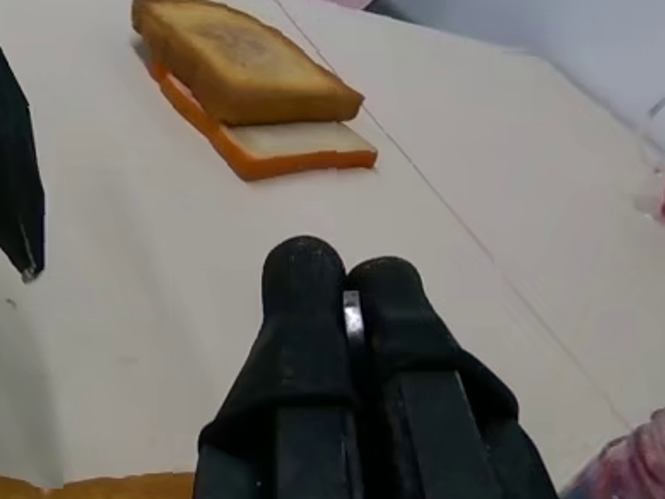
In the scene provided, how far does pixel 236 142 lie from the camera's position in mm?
348

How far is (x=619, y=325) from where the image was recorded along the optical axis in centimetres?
38.9

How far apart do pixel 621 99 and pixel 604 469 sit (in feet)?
2.150

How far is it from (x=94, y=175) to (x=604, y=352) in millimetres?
268

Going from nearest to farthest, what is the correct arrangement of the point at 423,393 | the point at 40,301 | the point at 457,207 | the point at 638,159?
1. the point at 423,393
2. the point at 40,301
3. the point at 457,207
4. the point at 638,159

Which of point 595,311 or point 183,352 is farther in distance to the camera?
point 595,311

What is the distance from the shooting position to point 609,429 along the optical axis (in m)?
0.307

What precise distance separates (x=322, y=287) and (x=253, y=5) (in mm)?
539

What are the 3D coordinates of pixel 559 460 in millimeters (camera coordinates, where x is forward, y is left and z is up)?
(278, -90, -84)

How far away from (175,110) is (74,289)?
0.542 feet

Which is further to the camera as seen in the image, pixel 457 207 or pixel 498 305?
pixel 457 207

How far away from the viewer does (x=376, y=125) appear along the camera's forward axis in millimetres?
477

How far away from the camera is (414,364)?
7.3 centimetres

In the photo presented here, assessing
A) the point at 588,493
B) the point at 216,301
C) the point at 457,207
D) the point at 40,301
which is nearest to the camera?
the point at 588,493

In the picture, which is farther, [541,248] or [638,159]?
[638,159]

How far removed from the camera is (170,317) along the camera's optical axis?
0.810 feet

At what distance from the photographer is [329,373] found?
69mm

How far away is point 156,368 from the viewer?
226 mm

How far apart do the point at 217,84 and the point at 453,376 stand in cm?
31.1

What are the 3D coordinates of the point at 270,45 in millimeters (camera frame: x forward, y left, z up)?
(423, 39, 129)

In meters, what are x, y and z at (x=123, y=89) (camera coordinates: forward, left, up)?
(0.370, 0.117, 0.090)

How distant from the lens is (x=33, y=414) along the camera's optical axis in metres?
0.192

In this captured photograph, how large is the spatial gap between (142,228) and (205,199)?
4.6cm
